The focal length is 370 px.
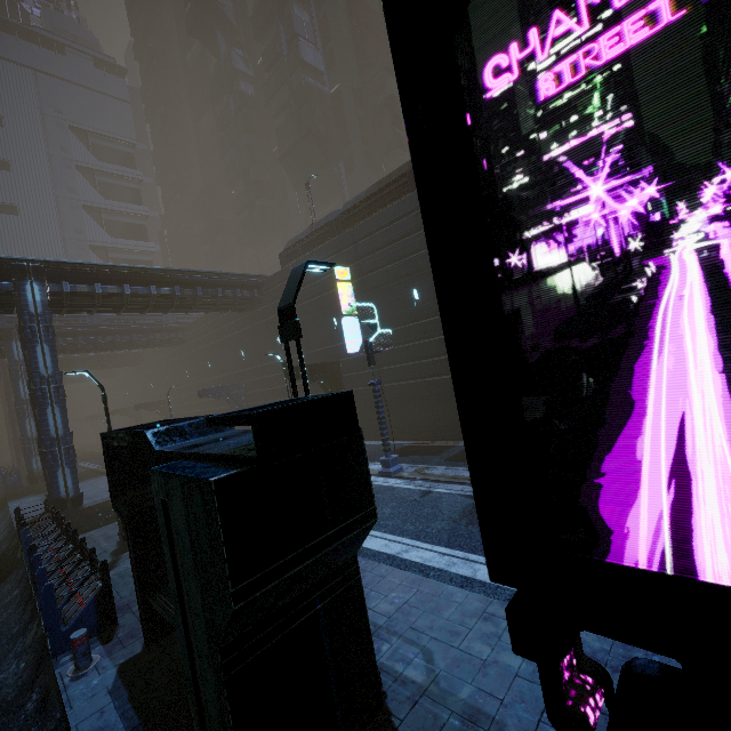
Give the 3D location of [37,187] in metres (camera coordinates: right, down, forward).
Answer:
(-45.03, -24.36, 50.12)

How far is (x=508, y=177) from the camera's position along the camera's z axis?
1656 millimetres

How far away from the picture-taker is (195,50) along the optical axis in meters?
59.6

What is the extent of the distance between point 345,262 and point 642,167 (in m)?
20.2

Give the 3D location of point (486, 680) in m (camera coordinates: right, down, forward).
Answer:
(1.49, 3.90, 4.53)

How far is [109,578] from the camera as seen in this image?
23.6 feet

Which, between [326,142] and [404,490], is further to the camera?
[326,142]

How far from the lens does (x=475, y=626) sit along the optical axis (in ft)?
17.9

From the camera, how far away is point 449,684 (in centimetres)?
456

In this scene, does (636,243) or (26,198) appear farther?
(26,198)

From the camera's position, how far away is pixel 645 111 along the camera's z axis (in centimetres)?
131

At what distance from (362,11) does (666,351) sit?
5684cm

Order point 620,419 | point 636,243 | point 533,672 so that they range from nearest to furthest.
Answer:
point 636,243, point 620,419, point 533,672

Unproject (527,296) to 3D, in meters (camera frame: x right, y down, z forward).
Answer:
(0.73, -0.31, 1.66)

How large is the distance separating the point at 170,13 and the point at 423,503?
3619 inches

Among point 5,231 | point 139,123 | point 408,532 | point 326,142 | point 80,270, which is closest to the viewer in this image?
point 408,532

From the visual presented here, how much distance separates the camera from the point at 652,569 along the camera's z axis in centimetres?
145

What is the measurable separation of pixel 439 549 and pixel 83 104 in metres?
78.4

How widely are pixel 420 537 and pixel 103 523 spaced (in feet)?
43.0

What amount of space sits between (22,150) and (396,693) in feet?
240

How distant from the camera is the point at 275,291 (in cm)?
2569

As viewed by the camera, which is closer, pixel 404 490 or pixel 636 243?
pixel 636 243

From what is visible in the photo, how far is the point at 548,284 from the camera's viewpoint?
1.59 m
